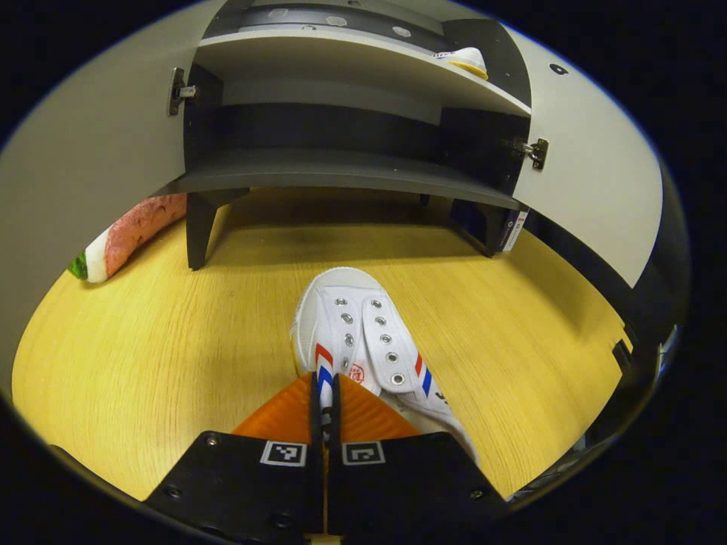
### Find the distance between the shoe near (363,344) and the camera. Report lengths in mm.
170

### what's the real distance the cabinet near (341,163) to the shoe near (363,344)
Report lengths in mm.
240

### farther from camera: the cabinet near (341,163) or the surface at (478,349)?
cabinet near (341,163)

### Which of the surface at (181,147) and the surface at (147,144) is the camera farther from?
surface at (181,147)

